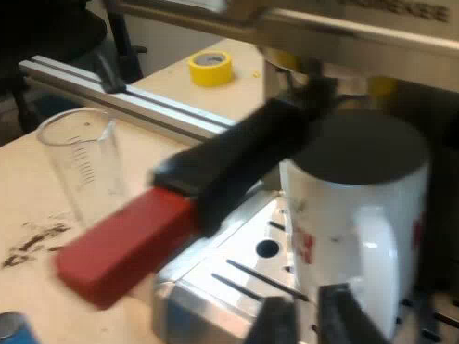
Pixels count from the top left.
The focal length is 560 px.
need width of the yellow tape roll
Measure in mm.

58 millimetres

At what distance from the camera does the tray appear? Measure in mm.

357 millimetres

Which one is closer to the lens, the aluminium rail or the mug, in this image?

The mug

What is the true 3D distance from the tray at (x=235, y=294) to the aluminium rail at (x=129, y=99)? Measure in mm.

375 millimetres

